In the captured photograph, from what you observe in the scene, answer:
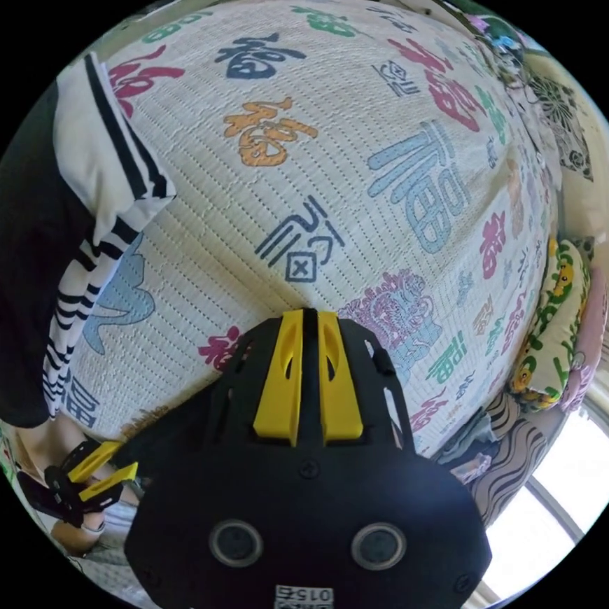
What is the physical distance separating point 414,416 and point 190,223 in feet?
1.585

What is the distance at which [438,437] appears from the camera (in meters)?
0.485

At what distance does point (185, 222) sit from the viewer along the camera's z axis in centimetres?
13.5

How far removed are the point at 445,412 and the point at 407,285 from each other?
1.473ft

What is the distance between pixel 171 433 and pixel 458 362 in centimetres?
51.0

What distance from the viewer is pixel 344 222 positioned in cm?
17.3

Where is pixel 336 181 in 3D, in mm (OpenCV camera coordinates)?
(28, -112, 159)

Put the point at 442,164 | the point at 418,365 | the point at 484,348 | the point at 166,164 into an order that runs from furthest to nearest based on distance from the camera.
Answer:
the point at 484,348 → the point at 418,365 → the point at 442,164 → the point at 166,164

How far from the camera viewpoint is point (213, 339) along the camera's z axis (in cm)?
17.1

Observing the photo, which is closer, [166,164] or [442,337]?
[166,164]

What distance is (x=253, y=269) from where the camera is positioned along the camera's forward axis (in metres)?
0.163

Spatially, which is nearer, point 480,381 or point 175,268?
point 175,268

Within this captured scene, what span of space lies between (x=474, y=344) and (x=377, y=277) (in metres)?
0.348

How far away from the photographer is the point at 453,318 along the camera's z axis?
0.275 m

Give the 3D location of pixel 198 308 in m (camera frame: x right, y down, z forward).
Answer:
(-0.093, 0.002, 0.158)

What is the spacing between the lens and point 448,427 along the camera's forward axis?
48.1 centimetres

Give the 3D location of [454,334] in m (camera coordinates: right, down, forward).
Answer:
(0.272, 0.051, 0.291)

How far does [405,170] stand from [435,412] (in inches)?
19.87

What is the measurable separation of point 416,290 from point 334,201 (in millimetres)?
152

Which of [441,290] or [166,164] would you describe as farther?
[441,290]

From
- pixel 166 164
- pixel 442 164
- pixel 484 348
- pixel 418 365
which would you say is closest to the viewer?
pixel 166 164

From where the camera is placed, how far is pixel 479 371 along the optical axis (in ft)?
1.318

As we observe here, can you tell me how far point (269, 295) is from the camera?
0.572 feet
